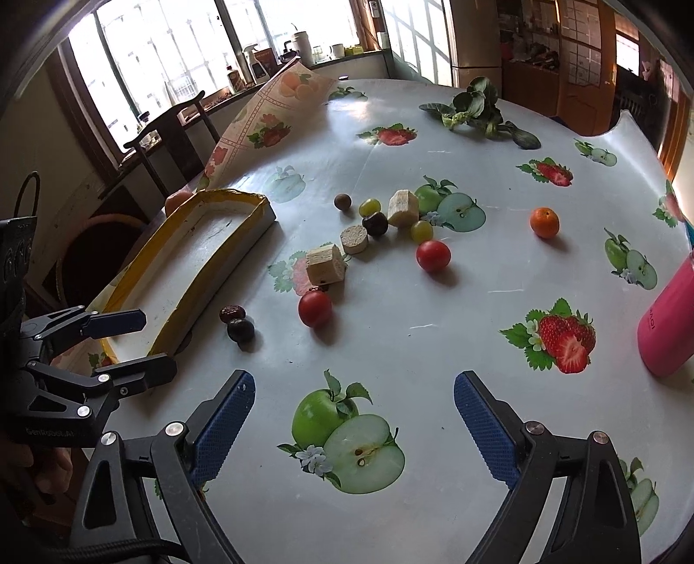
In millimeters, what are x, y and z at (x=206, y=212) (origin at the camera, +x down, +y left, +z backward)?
(-155, 263, -408)

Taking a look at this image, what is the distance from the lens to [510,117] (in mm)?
341

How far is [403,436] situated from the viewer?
0.545 feet

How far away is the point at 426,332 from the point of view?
21.2 cm

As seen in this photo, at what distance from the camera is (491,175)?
0.972 feet

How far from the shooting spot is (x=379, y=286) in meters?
0.25

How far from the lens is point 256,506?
0.15 metres

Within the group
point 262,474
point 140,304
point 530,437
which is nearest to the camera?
point 530,437

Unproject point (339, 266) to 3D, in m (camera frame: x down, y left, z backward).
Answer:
(-0.032, 0.014, -0.259)

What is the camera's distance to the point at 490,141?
329 mm

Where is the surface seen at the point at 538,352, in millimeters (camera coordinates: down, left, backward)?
(43, -147, -174)

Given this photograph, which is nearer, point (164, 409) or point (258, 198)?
point (164, 409)

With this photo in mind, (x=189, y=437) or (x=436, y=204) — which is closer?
(x=189, y=437)

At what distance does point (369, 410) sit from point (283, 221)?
0.27m

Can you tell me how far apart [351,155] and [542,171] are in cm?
28.9

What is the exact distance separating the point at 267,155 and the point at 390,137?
9.28 inches

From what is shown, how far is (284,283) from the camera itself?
280mm

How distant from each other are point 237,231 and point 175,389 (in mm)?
194

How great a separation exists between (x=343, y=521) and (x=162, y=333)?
0.803ft

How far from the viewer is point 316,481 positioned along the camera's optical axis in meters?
0.15

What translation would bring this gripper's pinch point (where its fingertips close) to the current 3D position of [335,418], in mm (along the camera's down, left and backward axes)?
(51, 15, -54)

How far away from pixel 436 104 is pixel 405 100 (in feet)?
0.20

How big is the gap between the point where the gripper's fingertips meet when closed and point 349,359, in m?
0.09

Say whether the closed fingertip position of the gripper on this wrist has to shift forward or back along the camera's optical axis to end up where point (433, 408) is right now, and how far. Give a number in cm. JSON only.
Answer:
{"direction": "forward", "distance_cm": 4.4}

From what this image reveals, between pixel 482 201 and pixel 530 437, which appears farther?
pixel 482 201

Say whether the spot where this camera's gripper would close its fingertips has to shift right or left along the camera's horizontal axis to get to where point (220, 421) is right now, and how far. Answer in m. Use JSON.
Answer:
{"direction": "left", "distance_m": 0.048}

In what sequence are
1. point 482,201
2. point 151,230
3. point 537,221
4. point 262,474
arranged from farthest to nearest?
point 151,230 > point 482,201 > point 537,221 > point 262,474
